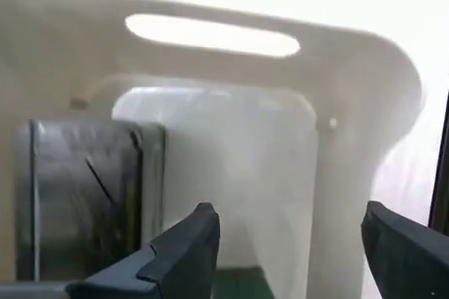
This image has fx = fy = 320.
With respect to the gripper, is the dark box at (91, 201) located on the left or on the right? The lateral correction needed for the dark box at (91, 201) is to the left.
Looking through the gripper camera, what's the vertical distance between the gripper's aim line and the dark box at (91, 201)? No need to be exact. The up/down offset of the dark box at (91, 201) from the tool axis, in the tool frame, is 2 cm up.
